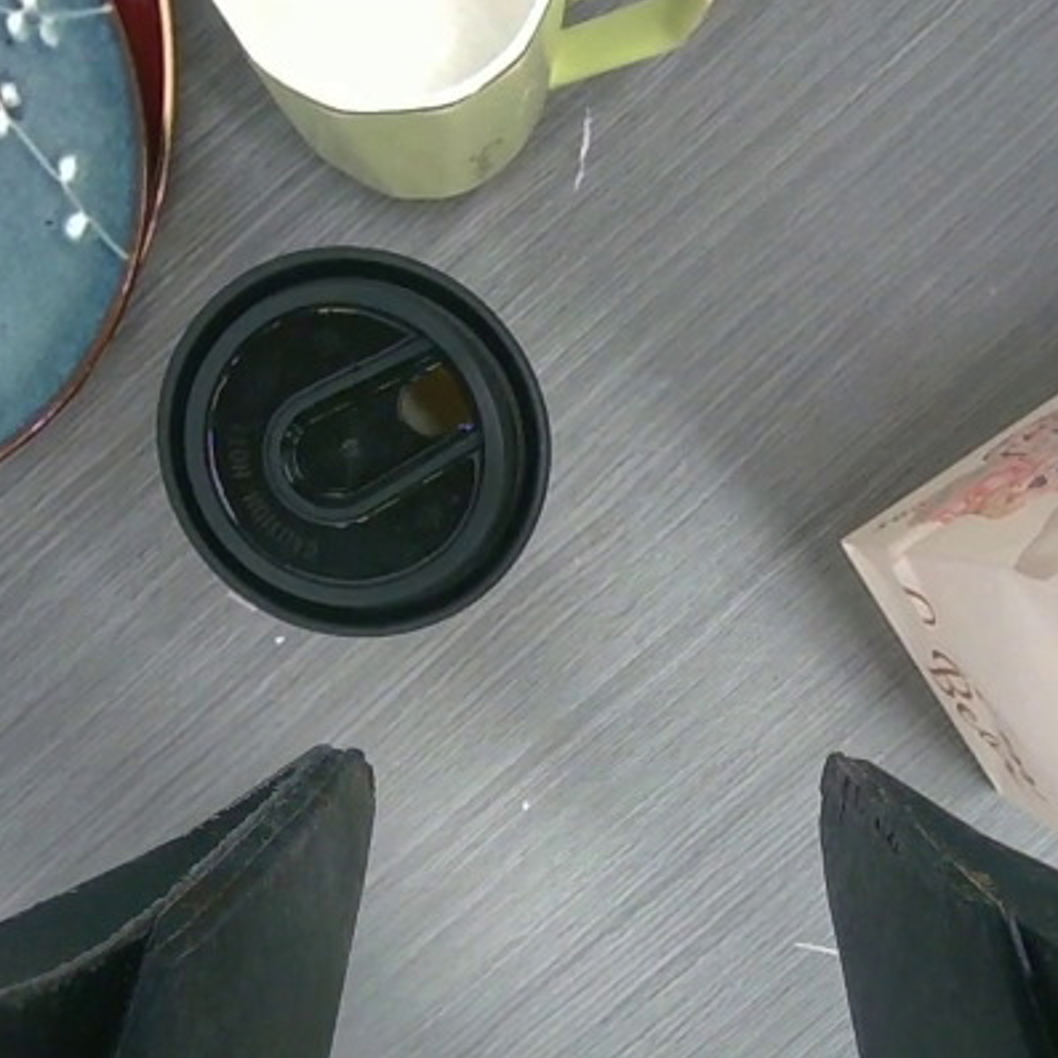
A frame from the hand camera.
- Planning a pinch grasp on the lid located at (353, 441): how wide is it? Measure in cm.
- 8.7 centimetres
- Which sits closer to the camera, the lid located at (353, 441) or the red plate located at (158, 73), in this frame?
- The lid
